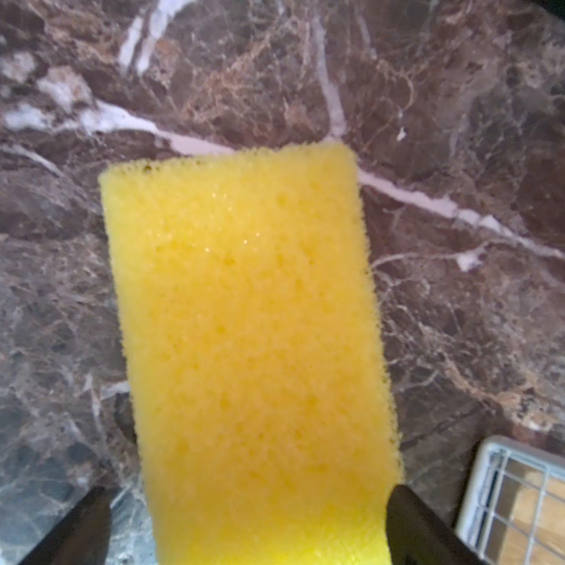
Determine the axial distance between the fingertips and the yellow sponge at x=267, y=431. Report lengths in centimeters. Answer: 0.6 cm from the fingertips.
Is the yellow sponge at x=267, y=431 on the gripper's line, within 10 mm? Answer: No.
